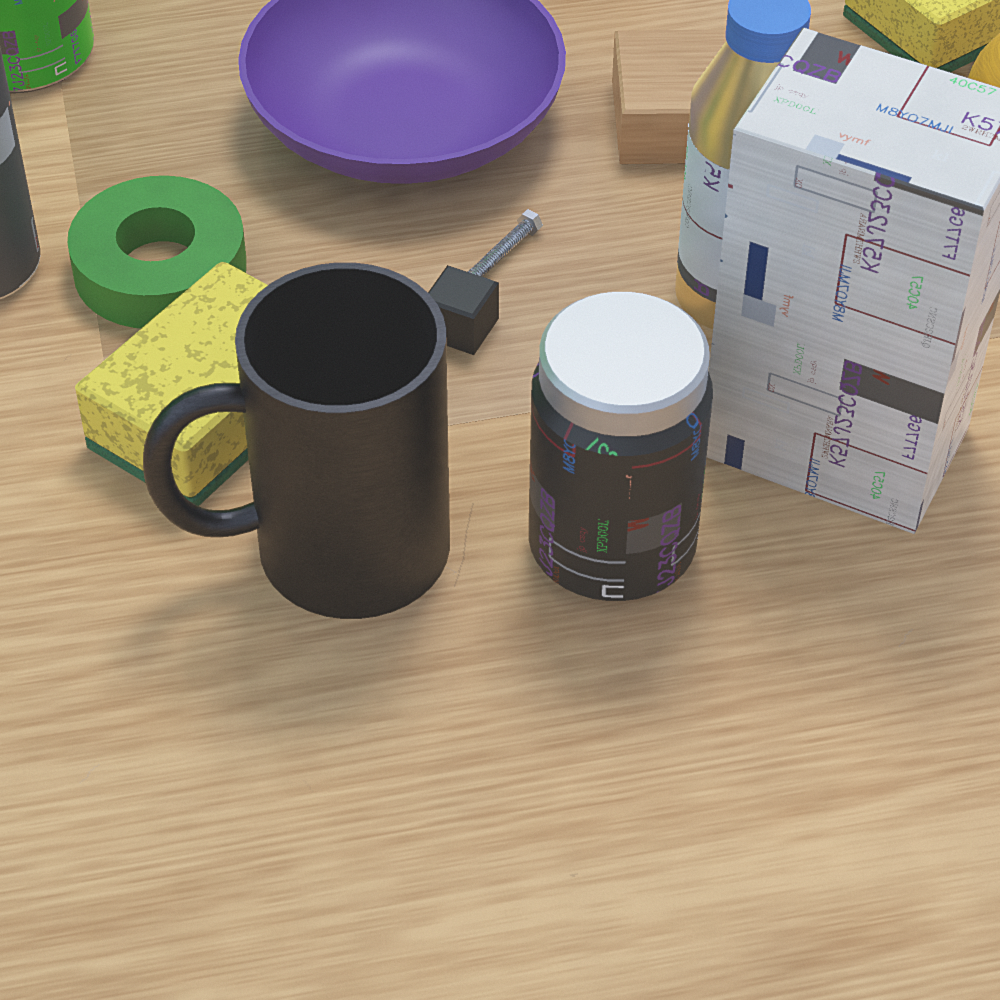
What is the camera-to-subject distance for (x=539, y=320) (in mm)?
942

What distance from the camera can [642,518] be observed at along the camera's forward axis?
0.807m

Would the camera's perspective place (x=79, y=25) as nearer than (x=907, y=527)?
No

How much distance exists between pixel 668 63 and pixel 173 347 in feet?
0.861

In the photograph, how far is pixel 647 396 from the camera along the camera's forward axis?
77.2 centimetres

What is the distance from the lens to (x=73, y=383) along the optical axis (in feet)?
3.013

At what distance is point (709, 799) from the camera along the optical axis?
793 millimetres

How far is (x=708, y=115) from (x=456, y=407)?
14.9 centimetres

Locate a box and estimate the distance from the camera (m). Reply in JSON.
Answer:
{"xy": [856, 277], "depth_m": 0.792}

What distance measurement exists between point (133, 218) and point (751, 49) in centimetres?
27.0

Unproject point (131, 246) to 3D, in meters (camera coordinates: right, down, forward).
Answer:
(-0.152, -0.105, 0.965)

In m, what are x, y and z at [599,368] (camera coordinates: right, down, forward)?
(0.033, -0.044, 0.780)

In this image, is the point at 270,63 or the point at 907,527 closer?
the point at 907,527

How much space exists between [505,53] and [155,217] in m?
0.179

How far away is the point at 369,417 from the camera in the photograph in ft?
2.506

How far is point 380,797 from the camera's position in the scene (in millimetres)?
793

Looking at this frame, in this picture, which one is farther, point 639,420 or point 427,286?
point 427,286

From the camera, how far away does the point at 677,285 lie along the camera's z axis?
0.946 metres
